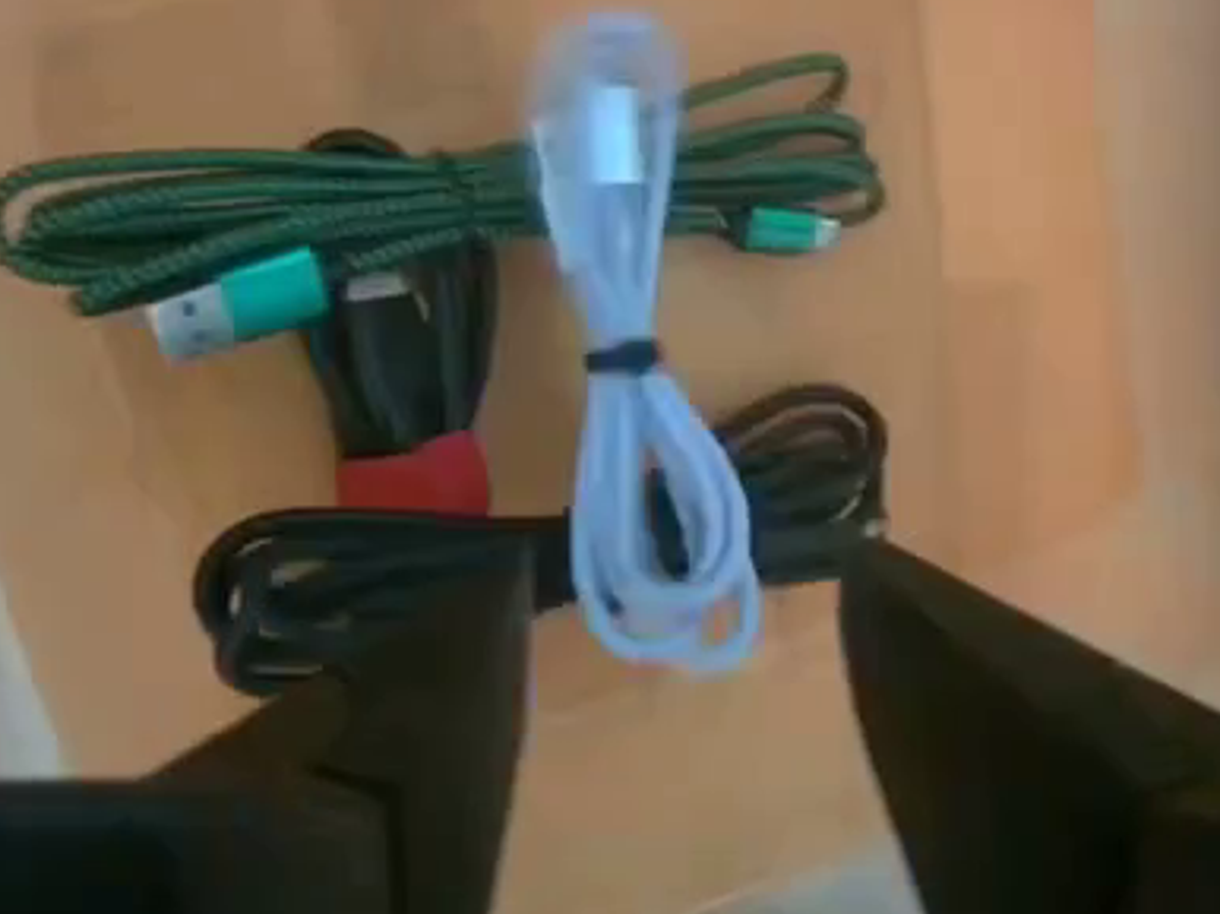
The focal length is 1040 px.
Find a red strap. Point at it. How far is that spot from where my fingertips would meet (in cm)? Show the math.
Where the fingertips would meet: at (694, 577), depth ≈ 10.9 cm
Red strap: at (437, 475), depth ≈ 19.9 cm
Ahead = object depth - fingertip depth = 19.9 - 10.9 = 9.0 cm
Right of the fingertips ≈ -4.1 cm
Down from the fingertips ≈ -0.4 cm
Distance = √(ahead² + right² + down²) = √(9.0² + (-4.1)² + (-0.4)²) = 9.9 cm
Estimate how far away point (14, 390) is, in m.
0.20
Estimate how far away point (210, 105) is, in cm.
20.1
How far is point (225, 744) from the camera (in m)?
0.06
